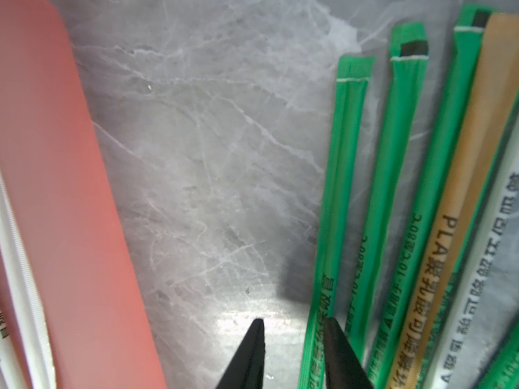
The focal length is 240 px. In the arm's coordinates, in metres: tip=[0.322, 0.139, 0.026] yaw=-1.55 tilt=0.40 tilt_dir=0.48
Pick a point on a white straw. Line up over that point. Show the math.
White straw: pixel (514, 162)
Spot straight below the gripper: (301, 312)
Gap right in the image: about 0.079 m
Gap up in the image: about 0.064 m
Image right, in the arm's axes = (cos(yaw), sin(yaw)) = (cos(-1.55), sin(-1.55)) = (0.021, -1.000)
Image up, in the arm's axes = (-sin(yaw), cos(yaw)) = (1.000, 0.021)
Move = gap right * image right + gap up * image up = 0.079 * (0.021, -1.000) + 0.064 * (1.000, 0.021) = (0.066, -0.078) m
Goal = tip + move = (0.322, 0.139) + (0.066, -0.078) = (0.388, 0.061) m
Length of the move = sqrt(0.066^2 + (-0.078)^2) = 0.102 m
Lined up before the move (within 0.02 m)? 0.102 >= 0.02, so no
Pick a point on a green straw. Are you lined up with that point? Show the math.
Green straw: pixel (353, 74)
Spot straight below the gripper: (301, 312)
Gap right in the image: about 0.021 m
Gap up in the image: about 0.096 m
Image right, in the arm's axes = (cos(yaw), sin(yaw)) = (cos(-1.55), sin(-1.55)) = (0.021, -1.000)
Image up, in the arm's axes = (-sin(yaw), cos(yaw)) = (1.000, 0.021)
Move = gap right * image right + gap up * image up = 0.021 * (0.021, -1.000) + 0.096 * (1.000, 0.021) = (0.096, -0.019) m
Goal = tip + move = (0.322, 0.139) + (0.096, -0.019) = (0.418, 0.120) m
Length of the move = sqrt(0.096^2 + (-0.019)^2) = 0.098 m
Lined up (within 0.02 m)? 0.098 >= 0.02, so no
